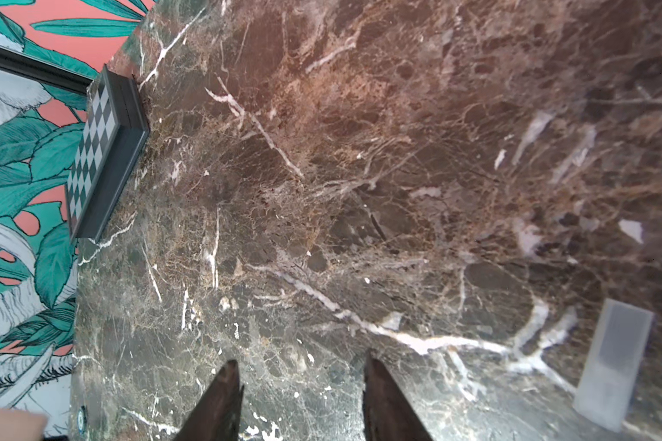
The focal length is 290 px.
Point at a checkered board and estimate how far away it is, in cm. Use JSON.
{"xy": [115, 132], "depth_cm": 37.4}
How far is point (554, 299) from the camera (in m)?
0.119
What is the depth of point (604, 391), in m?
0.107
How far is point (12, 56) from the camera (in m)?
0.552
